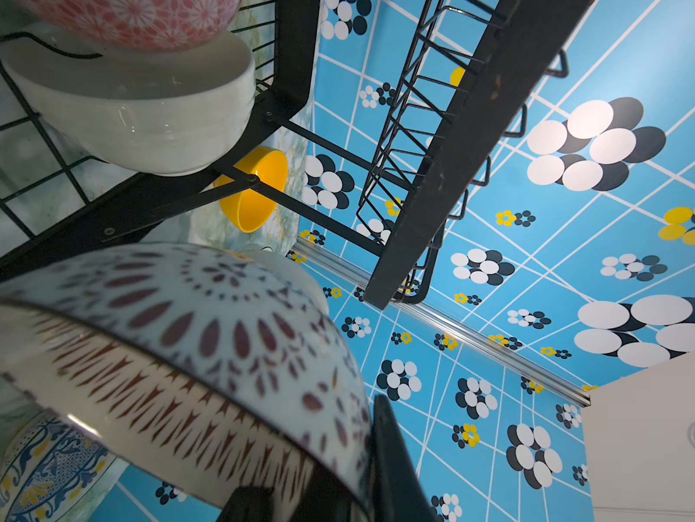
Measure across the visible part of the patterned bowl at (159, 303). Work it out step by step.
Physical span ≈ 8.0 cm
Opposite edges: (36, 270), (368, 463)
Span in the image = √((368 − 36)² + (463 − 270)²) = 384 px
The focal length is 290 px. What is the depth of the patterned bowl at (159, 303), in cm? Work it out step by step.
Depth = focal length × physical span / span in the image = 290 × 8.0 / 384 = 6.0 cm
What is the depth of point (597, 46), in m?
0.387
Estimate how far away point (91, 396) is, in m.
0.107
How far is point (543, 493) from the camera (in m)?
0.672
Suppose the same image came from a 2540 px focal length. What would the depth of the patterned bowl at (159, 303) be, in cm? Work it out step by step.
Depth = focal length × physical span / span in the image = 2540 × 8.0 / 384 = 52.9 cm
